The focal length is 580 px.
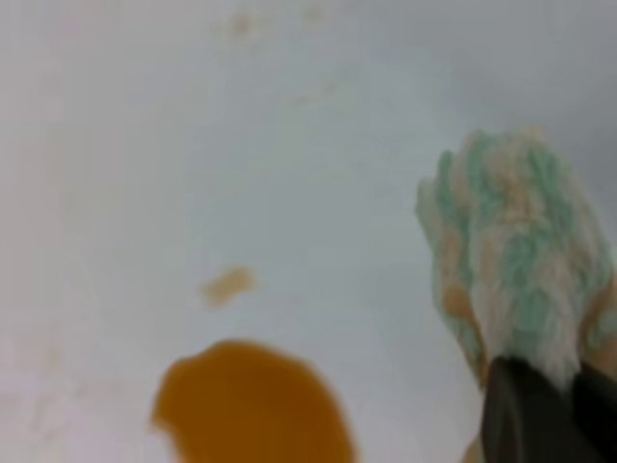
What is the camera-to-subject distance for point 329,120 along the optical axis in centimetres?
23.2

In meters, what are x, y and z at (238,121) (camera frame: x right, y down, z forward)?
(-0.024, -0.052, 0.237)

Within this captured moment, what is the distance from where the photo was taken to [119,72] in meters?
0.246

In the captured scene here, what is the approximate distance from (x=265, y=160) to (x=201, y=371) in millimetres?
87

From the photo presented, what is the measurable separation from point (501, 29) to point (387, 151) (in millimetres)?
67

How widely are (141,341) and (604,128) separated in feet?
0.641

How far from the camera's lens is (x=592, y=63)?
227 millimetres

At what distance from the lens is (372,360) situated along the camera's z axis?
219mm

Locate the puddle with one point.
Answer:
(253, 406)

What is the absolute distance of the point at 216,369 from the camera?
0.227 meters

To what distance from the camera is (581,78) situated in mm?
227

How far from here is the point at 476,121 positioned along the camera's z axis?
226 millimetres

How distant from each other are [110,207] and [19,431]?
9.5 centimetres

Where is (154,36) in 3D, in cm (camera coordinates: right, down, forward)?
(-6.0, -8.8, 24.6)

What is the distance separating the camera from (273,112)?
236 millimetres
